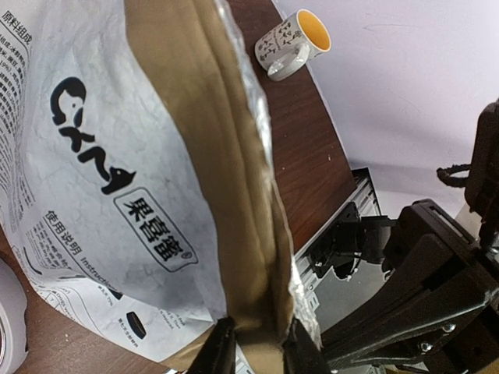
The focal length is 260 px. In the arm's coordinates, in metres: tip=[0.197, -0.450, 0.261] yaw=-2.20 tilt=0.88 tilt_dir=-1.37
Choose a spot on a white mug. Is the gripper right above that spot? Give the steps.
White mug: pixel (299, 39)
Spot straight below the gripper: (259, 331)
Error right in the image ~ 0.186 m
Error up in the image ~ 0.347 m
Image right, in the arm's axes = (cos(yaw), sin(yaw)) = (cos(-2.20), sin(-2.20)) = (-0.589, -0.808)
Image up, in the arm's axes = (-sin(yaw), cos(yaw)) = (0.808, -0.589)
Move = error right * image right + error up * image up = 0.186 * (-0.589, -0.808) + 0.347 * (0.808, -0.589) = (0.171, -0.355) m
New position = tip + move = (0.197, -0.450) + (0.171, -0.355) = (0.368, -0.805) m
Distance to move = sqrt(0.171**2 + (-0.355)**2) = 0.394 m
Lined up (within 0.02 m)? 0.394 >= 0.02, so no
